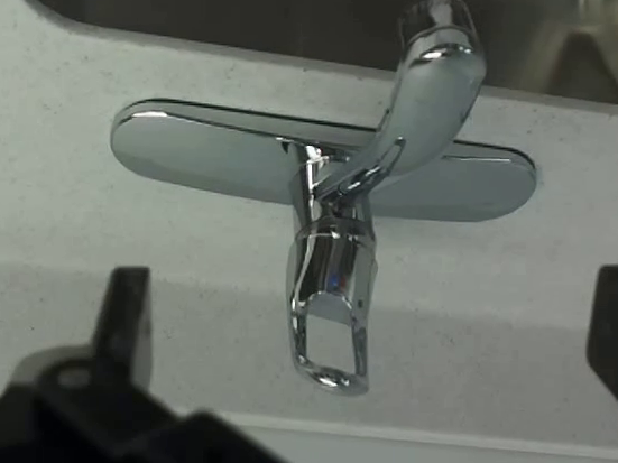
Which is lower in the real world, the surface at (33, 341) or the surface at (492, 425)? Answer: It's the surface at (33, 341).
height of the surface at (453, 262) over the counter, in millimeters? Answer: It's 0 mm up.
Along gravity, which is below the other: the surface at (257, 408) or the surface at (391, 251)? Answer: It's the surface at (391, 251).
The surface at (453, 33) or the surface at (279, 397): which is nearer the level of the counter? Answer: It's the surface at (279, 397).
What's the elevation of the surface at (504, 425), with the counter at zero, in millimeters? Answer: Its height is 88 mm.
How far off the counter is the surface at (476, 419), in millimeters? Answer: It's 86 mm up.
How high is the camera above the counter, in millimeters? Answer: It's 341 mm up.
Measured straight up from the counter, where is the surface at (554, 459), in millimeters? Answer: Its height is 106 mm.
